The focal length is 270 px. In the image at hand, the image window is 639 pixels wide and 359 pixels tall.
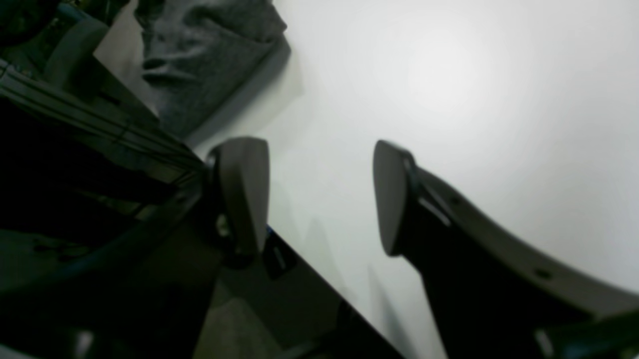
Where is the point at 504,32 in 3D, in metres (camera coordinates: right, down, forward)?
(0.127, -0.102, 0.186)

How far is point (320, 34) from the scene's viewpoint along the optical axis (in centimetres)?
26.7

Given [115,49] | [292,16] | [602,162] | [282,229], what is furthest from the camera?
[115,49]

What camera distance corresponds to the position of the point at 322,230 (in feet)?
0.646

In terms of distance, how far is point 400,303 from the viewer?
0.160 metres

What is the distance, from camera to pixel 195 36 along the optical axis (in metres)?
0.240

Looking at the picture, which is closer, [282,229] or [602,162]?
[602,162]

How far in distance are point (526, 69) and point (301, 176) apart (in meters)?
0.168

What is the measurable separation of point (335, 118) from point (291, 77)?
75 millimetres

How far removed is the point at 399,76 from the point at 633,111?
0.134 m

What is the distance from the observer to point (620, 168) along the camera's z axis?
13.6cm

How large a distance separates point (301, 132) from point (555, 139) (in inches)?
6.74

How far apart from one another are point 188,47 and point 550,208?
0.960 feet

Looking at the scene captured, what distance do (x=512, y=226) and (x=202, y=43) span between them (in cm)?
27.0

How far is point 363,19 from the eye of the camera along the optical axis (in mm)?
248

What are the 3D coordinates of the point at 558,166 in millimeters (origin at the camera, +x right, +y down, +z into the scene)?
(130, -7, 148)

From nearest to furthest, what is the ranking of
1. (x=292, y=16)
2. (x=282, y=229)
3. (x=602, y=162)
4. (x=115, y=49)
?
(x=602, y=162) < (x=282, y=229) < (x=292, y=16) < (x=115, y=49)

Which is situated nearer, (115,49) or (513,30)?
(513,30)

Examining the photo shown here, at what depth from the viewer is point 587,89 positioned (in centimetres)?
15.3

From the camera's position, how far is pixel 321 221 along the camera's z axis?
0.655ft

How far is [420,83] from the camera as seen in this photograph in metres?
0.202

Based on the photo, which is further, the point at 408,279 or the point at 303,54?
the point at 303,54

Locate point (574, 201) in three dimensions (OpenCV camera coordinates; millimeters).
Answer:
(132, 11, 140)
